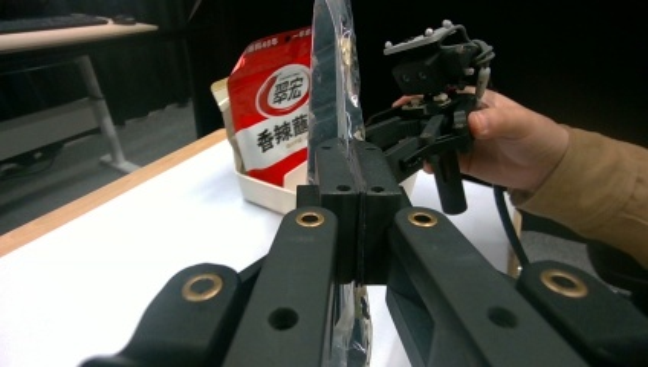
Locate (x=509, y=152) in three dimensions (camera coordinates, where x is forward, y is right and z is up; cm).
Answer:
(28.2, 16.1, 2.6)

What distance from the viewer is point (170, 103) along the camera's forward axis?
2546mm

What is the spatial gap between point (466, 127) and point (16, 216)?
6.265 feet

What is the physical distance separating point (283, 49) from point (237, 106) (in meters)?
0.082

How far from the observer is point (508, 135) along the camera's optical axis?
264 millimetres

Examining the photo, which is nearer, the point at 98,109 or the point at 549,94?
the point at 549,94

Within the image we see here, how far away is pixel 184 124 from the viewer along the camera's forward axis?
235.8 cm

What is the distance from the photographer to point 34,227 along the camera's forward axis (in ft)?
1.436

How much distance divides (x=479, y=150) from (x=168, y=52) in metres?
2.605

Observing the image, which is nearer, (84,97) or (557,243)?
(557,243)

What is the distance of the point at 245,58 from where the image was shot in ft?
1.125

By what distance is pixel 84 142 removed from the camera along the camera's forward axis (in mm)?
2082

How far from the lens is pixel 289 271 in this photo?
0.061 m

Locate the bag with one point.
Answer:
(332, 75)

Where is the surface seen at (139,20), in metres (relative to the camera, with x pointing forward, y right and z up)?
(1.341, -0.747, 0.663)

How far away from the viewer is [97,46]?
1.111 metres

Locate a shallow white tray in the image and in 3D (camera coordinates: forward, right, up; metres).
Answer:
[266, 196], at (0.435, -0.073, -0.018)

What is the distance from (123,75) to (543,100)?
2.365 meters
